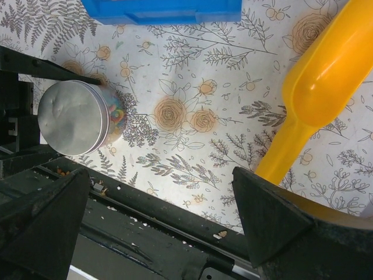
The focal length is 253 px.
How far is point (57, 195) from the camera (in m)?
0.105
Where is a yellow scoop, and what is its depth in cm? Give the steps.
Position in the image: (331, 76)
Endpoints: (296, 63), (347, 103)
Size in pixels = sqrt((347 - 296)^2 + (103 - 63)^2) = 65 px
Actual size: about 6.2 cm
Distance = focal length * actual size / size in pixels = 253 * 6.2 / 65 = 24.1 cm
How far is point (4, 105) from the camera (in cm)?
24.4
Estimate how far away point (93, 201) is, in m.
0.360
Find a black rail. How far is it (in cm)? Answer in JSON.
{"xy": [192, 227], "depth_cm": 34.5}
